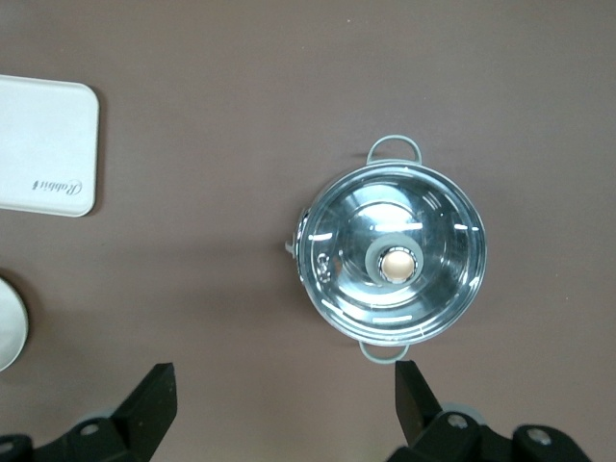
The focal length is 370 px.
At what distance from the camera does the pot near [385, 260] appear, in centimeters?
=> 43.6 cm
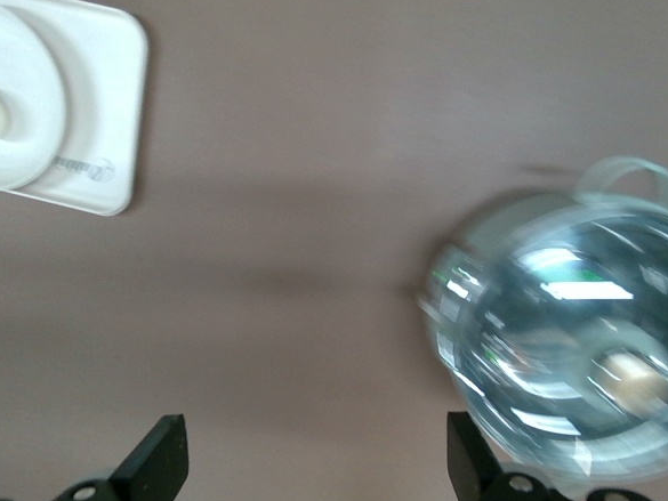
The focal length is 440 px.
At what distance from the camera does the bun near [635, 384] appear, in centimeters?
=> 30.9 cm
